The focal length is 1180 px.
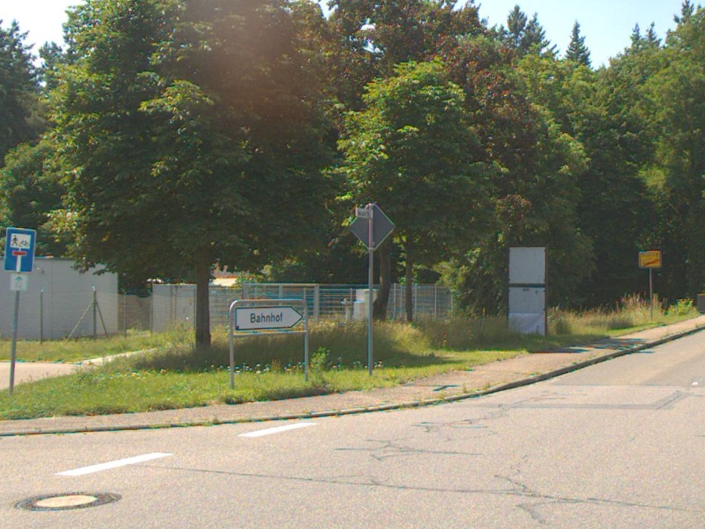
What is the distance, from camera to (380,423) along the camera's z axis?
45.8 ft

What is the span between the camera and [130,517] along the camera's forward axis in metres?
8.18

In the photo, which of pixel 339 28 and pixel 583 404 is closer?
pixel 583 404

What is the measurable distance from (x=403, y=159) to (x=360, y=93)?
6.14 metres

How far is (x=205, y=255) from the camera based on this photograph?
25.8 m

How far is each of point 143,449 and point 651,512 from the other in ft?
19.0

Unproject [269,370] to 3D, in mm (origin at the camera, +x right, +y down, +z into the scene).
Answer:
(-1579, 1948, 22956)

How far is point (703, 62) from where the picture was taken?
70308 mm

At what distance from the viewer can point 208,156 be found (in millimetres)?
23511

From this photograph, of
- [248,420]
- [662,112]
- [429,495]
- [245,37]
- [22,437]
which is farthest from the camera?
[662,112]

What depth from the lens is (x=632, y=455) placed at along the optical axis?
35.5 feet

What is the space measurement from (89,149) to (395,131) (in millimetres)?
7784

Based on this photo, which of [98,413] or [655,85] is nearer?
[98,413]

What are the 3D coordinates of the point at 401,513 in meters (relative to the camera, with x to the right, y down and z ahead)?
(0.34, 1.64, 8.12)

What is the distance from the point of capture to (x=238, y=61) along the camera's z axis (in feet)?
81.9

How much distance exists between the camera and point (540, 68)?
3014 inches

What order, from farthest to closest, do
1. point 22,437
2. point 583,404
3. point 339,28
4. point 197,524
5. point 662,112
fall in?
point 662,112, point 339,28, point 583,404, point 22,437, point 197,524

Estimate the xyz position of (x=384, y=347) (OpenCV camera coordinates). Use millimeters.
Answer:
(672, 1661, 24663)

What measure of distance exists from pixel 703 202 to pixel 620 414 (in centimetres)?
6003

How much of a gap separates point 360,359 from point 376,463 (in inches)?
517

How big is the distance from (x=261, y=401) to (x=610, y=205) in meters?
55.7

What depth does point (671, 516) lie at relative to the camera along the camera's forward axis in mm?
7760

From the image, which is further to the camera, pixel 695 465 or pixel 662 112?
pixel 662 112
